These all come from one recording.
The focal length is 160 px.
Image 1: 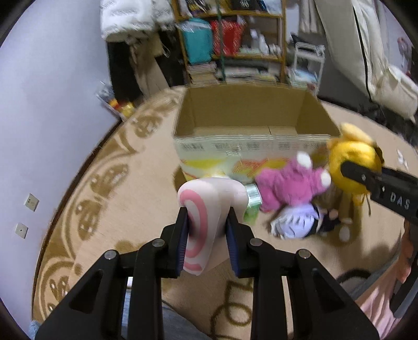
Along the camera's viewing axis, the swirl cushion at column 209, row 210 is 10.2 centimeters out.
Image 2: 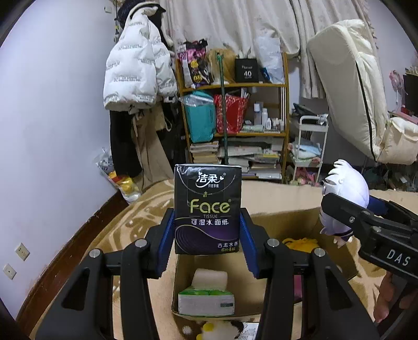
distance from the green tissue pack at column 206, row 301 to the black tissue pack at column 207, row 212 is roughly 9.8 centimeters
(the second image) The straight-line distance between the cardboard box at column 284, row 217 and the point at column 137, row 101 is 75.4 centimeters.
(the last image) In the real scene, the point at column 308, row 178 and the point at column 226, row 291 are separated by 126.6 centimeters, point to point.
